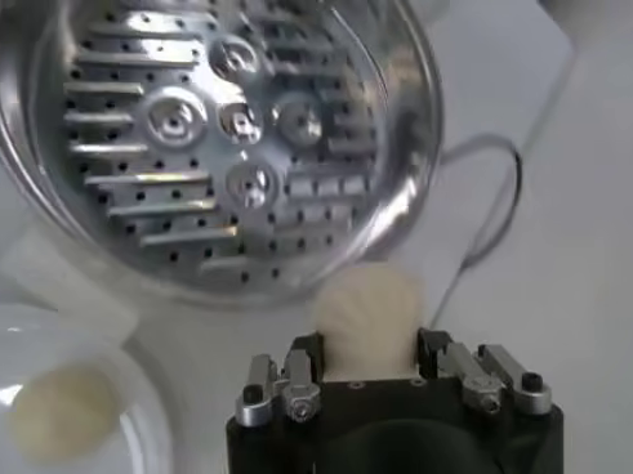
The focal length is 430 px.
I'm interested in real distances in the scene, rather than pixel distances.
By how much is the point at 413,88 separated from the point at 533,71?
1.456 feet

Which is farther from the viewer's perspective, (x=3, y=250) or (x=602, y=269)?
(x=602, y=269)

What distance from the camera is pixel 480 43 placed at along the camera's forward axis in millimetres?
628

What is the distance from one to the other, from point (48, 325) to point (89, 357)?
0.153 feet

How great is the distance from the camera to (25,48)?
29.0 cm

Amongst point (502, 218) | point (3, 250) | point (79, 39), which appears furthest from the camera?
point (502, 218)

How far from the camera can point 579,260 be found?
2.067 ft

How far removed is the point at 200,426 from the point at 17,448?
0.155m

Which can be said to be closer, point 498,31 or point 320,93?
point 320,93

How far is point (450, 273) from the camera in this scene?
575 millimetres

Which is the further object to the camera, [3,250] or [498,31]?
[498,31]

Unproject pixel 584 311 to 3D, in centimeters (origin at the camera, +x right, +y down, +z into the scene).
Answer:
(42.1, 11.6, 62.9)

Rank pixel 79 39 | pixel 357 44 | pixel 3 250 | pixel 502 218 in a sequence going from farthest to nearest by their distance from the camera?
pixel 502 218
pixel 3 250
pixel 357 44
pixel 79 39

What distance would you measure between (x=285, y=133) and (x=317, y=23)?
4.15 inches

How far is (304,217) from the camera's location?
0.349 m

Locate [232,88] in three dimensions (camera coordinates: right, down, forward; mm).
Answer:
(-66, -119, 348)

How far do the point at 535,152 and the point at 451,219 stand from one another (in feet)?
0.632

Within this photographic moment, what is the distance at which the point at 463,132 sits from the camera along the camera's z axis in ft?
1.969

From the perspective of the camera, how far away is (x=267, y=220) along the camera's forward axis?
1.121ft

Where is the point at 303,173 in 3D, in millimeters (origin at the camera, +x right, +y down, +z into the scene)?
(-10, -52, 352)

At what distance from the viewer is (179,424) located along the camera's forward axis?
43.8 centimetres

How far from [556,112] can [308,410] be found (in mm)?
690

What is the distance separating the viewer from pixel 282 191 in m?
0.347
